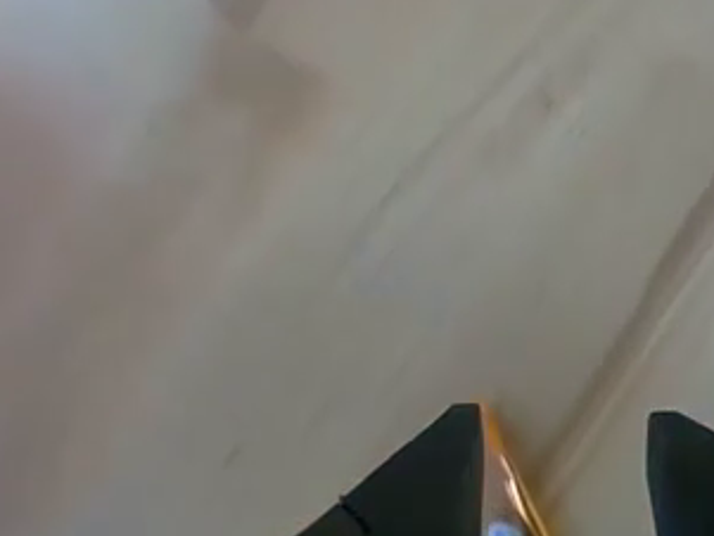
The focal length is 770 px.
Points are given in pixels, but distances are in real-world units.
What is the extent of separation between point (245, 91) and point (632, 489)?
0.118 metres

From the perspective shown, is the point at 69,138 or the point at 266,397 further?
the point at 69,138

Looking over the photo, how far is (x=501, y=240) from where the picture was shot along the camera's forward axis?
0.158 meters

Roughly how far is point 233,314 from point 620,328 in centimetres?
8.1

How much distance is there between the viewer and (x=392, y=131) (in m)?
0.167

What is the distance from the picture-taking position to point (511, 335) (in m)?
0.154

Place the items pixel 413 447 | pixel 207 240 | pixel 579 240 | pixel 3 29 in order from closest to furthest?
pixel 413 447, pixel 579 240, pixel 207 240, pixel 3 29

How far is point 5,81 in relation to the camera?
0.192 m

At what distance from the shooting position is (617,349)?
149 mm

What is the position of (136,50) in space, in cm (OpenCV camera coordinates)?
(-4.8, -4.8, 18.5)

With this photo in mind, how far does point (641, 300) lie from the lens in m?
0.149

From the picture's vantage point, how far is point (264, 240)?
0.171 metres

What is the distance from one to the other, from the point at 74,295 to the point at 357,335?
0.064m

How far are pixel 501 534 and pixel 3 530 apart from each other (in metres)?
0.107

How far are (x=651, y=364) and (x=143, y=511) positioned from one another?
0.110 metres

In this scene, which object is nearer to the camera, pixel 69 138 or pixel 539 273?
pixel 539 273

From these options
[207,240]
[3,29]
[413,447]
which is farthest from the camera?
[3,29]

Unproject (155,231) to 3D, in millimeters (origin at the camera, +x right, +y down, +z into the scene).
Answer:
(-43, -8, 178)

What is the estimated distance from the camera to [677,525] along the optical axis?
0.281 feet

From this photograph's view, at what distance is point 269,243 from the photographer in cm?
17.1

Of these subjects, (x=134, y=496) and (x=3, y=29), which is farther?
(x=3, y=29)

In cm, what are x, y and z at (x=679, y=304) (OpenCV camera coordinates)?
(6.5, 0.7, 14.7)
